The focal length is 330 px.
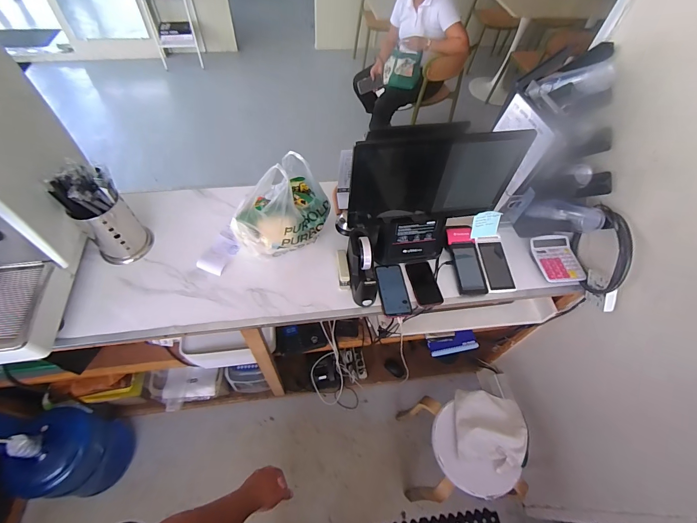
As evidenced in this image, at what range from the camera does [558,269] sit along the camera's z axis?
3.122 ft

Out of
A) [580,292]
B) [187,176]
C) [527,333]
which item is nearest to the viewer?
[580,292]

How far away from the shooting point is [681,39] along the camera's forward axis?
69.2 cm

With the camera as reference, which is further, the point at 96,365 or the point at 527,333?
the point at 527,333

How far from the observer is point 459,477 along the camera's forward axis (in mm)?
1008

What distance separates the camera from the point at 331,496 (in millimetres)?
1309

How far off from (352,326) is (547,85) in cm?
93.2

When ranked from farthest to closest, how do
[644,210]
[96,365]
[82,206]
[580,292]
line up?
[96,365] → [580,292] → [644,210] → [82,206]

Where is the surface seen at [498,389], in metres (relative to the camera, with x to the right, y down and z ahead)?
(0.617, 0.527, 1.395)

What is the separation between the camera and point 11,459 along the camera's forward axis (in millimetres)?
955

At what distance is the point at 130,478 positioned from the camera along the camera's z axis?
126.7 cm

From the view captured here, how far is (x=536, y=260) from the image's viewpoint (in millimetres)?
972

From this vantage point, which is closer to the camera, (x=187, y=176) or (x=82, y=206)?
(x=82, y=206)

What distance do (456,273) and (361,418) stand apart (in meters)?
0.87

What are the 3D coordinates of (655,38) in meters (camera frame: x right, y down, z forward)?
(0.663, -0.481, 0.735)

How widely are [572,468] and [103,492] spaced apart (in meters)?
1.63

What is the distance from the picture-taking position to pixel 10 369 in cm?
89.5

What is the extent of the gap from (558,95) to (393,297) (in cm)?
65.2

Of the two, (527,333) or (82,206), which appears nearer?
(82,206)

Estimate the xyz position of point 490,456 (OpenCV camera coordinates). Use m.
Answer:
(0.431, 0.593, 1.033)

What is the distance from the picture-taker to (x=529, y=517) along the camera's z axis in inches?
50.80

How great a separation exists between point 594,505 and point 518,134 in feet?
3.59

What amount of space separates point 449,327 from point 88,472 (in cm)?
125.9
